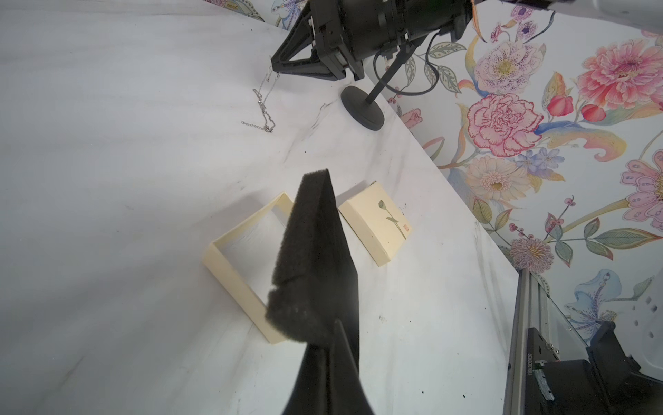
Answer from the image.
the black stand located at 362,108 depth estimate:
0.480 metres
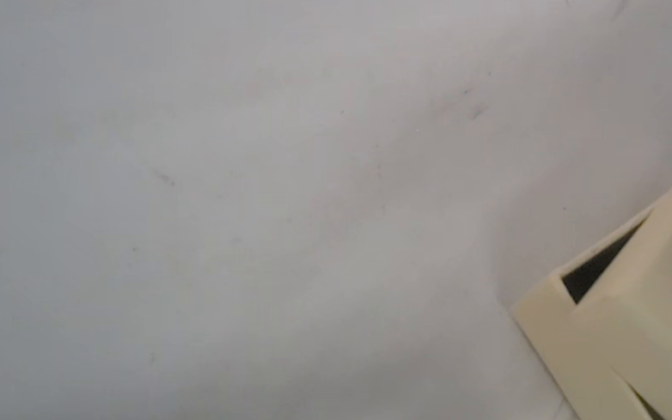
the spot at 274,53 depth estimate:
0.188 metres
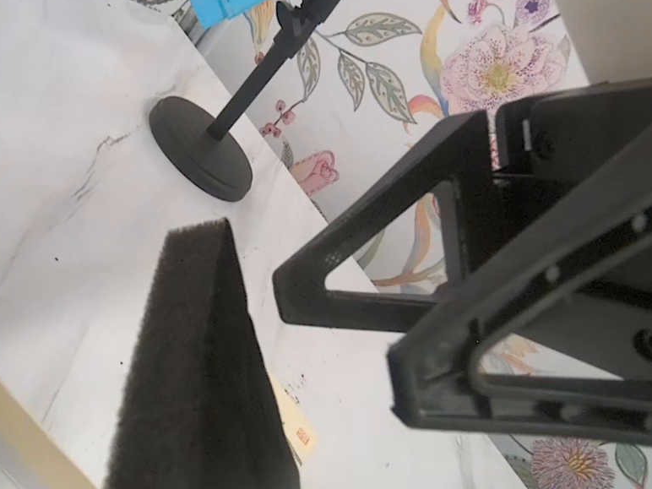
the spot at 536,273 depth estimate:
0.102 metres
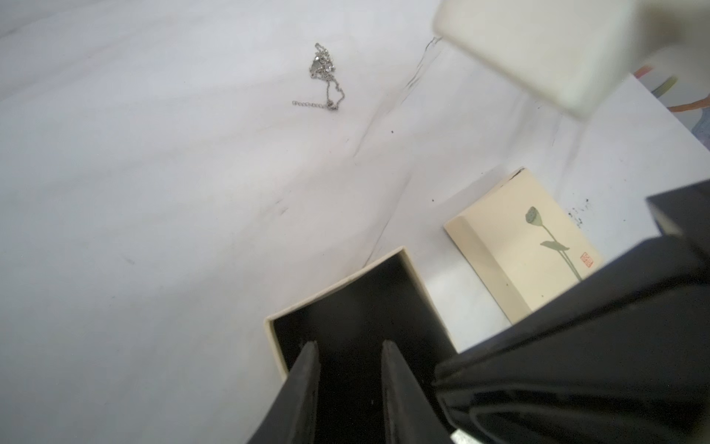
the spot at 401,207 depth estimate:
0.195 metres
